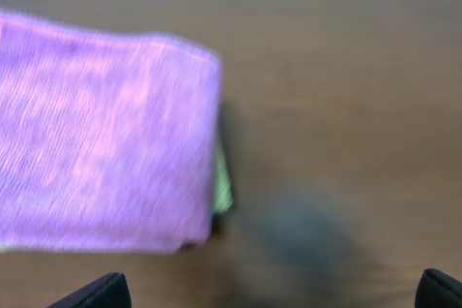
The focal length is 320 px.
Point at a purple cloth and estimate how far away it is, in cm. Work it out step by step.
Position in the image: (87, 103)
Opposite edges: (77, 251), (92, 30)
Size in pixels = √((92 - 77)² + (251 - 30)²) = 222 px
Actual size ≈ 14.1 cm
Depth = focal length · actual size / size in pixels = 320 · 14.1 / 222 = 20.3 cm
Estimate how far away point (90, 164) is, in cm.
18.5
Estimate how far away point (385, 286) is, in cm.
22.4
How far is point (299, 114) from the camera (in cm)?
32.2
